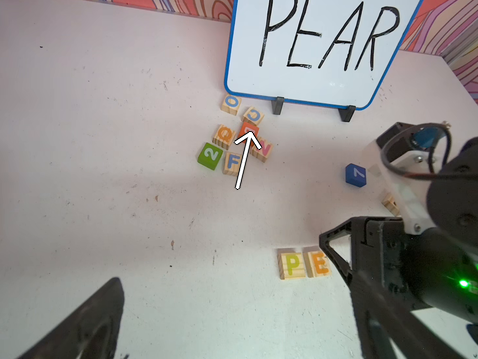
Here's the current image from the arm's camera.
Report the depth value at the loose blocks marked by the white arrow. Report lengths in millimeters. 370mm
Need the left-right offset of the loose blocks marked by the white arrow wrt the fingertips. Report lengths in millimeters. 36mm to the right
